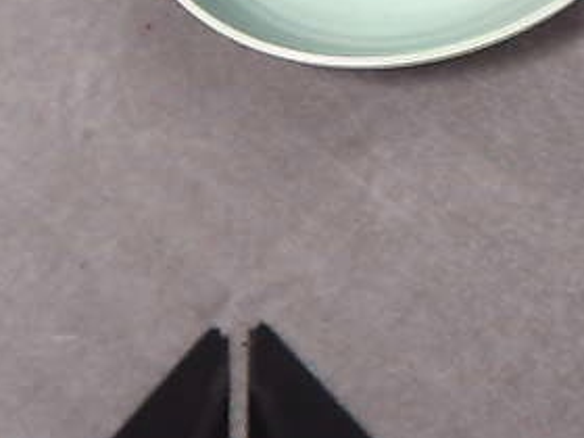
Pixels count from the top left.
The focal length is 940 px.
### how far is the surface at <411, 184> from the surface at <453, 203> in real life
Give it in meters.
Approximately 0.015 m.

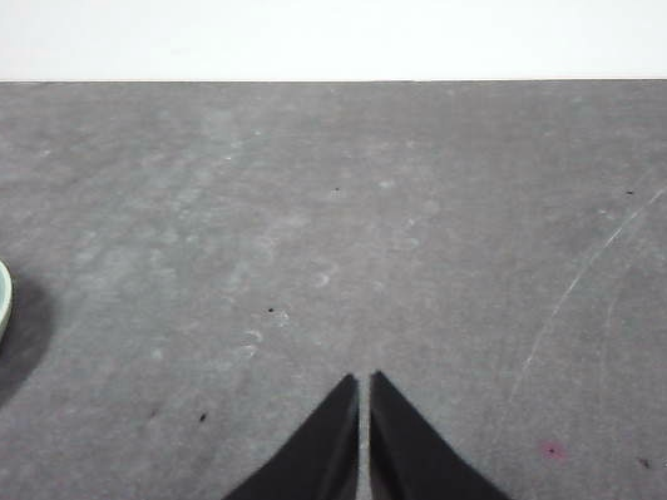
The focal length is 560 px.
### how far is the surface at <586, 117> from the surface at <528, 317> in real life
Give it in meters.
Approximately 0.333 m.

